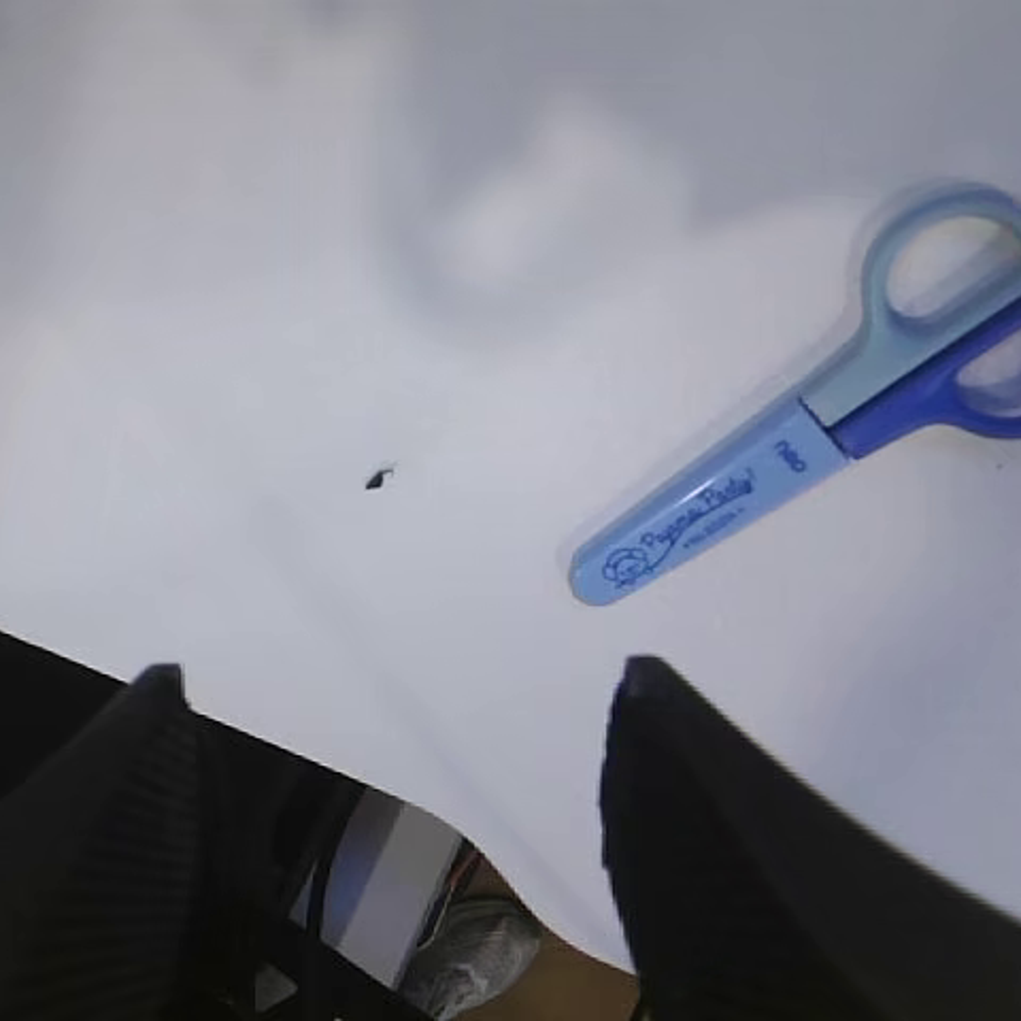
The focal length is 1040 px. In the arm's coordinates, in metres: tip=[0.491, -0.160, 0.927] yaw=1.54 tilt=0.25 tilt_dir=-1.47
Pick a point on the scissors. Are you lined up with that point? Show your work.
Scissors: pixel (890, 383)
Going straight down, the gripper lands at: (525, 333)
Offset right in the image ≈ 0.076 m
Offset up in the image ≈ -0.003 m
Image right, in the arm's axes = (cos(yaw), sin(yaw)) = (cos(1.54), sin(1.54)) = (0.031, 1.000)
Image up, in the arm's axes = (-sin(yaw), cos(yaw)) = (-1.000, 0.031)
Move = offset right · image right + offset up · image up = 0.076 · (0.031, 1.000) + (-0.003) · (-1.000, 0.031) = (0.005, 0.076) m
New position = tip + move = (0.491, -0.160) + (0.005, 0.076) = (0.496, -0.084) m
Distance to move = √(0.005² + 0.076²) = 0.076 m
Lined up (within 0.02 m)? 0.076 ≥ 0.02, so no
